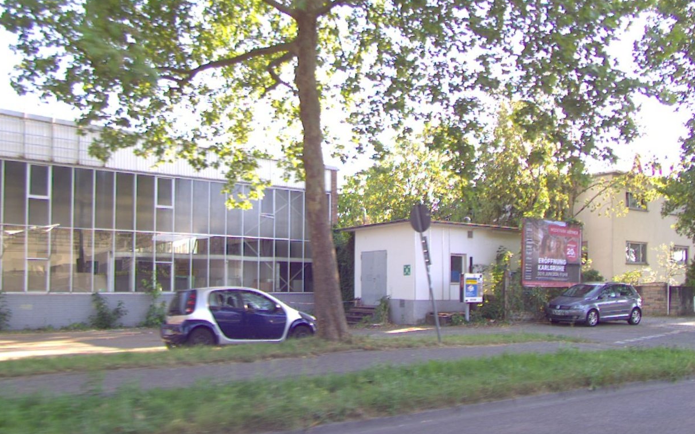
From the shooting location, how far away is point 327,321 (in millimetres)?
10936

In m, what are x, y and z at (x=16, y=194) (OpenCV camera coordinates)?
(-12.80, -0.86, 21.05)

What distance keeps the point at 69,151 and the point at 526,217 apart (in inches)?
719

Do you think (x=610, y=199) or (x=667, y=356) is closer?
(x=667, y=356)

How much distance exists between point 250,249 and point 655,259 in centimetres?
2624

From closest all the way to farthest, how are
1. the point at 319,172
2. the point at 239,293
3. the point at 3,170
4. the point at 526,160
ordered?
the point at 319,172 < the point at 239,293 < the point at 3,170 < the point at 526,160

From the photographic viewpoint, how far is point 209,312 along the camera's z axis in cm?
1187

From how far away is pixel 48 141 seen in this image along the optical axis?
2172cm

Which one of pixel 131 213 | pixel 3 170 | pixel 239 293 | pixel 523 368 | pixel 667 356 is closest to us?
pixel 523 368

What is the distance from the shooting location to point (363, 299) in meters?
23.1

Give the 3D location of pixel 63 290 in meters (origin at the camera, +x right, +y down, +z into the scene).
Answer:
(-11.35, 2.82, 21.63)

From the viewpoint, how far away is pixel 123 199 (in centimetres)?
2329

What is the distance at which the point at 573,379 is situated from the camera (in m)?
8.07

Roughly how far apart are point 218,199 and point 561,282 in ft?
49.2

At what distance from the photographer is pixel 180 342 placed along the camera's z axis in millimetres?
8561

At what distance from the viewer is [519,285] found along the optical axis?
2250 centimetres

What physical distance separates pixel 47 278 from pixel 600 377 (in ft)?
66.5

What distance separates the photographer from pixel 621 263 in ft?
103

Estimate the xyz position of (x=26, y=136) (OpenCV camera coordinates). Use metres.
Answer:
(-12.40, -3.00, 21.26)

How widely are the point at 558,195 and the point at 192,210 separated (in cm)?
2126

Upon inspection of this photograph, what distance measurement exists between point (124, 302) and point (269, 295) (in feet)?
42.3

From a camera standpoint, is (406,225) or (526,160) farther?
(526,160)

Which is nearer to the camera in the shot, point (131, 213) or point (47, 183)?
point (47, 183)
